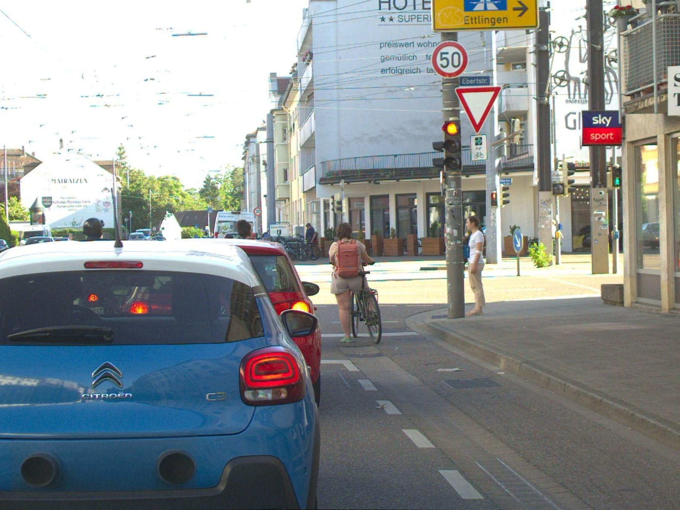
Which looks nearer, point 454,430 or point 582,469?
point 582,469

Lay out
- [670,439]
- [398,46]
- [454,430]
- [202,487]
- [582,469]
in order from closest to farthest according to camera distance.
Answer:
[202,487], [582,469], [670,439], [454,430], [398,46]

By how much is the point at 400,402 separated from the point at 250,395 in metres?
7.78

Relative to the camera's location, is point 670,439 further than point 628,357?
No

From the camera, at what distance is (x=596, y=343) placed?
17.0 m

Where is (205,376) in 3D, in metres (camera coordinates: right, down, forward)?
(-0.52, 0.47, 5.67)

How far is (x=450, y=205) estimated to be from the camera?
70.3 m

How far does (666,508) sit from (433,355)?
10.3m

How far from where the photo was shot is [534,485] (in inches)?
356

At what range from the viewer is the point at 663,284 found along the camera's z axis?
22304mm

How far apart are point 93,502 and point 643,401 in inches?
277

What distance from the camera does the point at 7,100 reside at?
4106cm

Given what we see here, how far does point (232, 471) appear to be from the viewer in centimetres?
558

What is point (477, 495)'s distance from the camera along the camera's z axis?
8.63 meters

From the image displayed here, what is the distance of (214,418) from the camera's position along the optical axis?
18.4 feet

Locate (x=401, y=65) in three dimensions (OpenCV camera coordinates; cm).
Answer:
(313, -958, 7402)

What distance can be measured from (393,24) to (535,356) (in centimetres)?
5945

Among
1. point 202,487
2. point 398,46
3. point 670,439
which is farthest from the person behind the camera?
point 398,46

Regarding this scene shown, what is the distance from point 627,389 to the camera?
1260 centimetres

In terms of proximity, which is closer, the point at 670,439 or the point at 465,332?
the point at 670,439

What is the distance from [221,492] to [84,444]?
1.80 feet

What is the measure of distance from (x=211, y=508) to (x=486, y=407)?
7438 mm

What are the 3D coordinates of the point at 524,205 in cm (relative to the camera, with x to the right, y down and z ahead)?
(855, -228, 6768)
